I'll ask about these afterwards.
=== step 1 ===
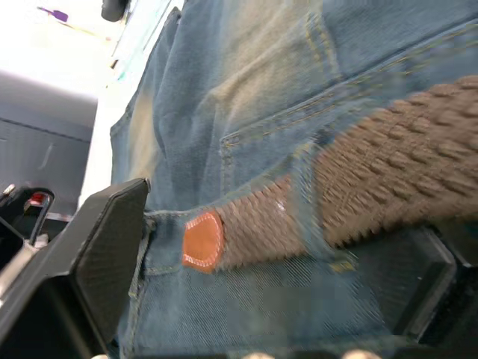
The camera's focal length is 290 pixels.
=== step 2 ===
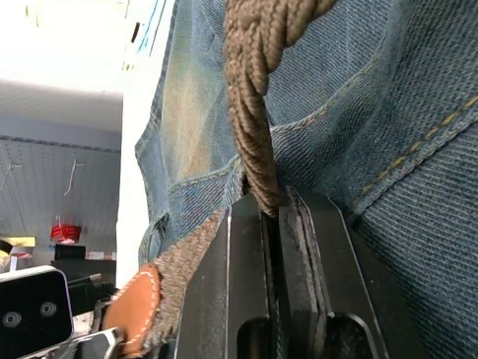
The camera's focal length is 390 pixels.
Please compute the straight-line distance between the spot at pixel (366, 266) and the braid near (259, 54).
Approx. 4.1 cm.
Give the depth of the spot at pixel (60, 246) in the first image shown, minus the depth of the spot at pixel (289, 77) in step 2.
-6.6 cm.
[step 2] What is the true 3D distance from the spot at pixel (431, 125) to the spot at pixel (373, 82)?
Approx. 2.1 cm.
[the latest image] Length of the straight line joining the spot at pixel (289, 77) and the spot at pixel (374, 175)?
Approx. 5.8 cm.
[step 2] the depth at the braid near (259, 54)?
Approx. 6.8 cm.
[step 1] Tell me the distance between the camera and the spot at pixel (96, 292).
Approx. 6.4 cm.
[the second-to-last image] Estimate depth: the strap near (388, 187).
Approx. 7.2 cm.
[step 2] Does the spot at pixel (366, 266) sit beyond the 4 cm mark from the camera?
Yes.
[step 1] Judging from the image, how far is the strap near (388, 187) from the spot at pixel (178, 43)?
Approx. 28.3 cm.
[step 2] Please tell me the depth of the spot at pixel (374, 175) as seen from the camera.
Approx. 8.5 cm.
